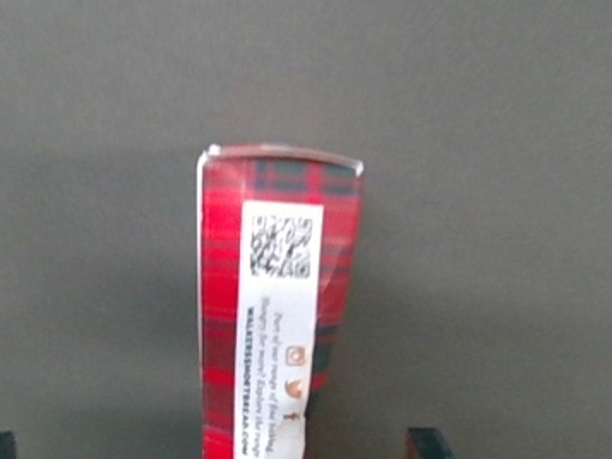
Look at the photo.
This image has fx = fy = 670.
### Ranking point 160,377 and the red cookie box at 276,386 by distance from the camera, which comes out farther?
Point 160,377, by depth.

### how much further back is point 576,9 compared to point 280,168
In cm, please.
Depth difference is 10.1 cm.

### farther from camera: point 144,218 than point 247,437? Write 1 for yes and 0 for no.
1

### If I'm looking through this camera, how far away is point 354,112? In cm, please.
The depth is 26.0 cm.

